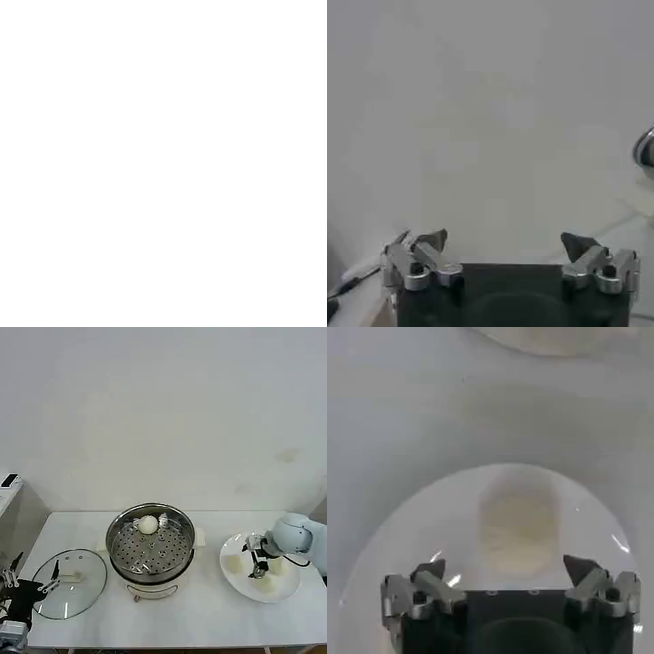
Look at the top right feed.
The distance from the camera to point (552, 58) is 61.6 cm.
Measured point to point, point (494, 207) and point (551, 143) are 20.0 cm apart.
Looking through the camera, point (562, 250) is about 70.4 cm away.
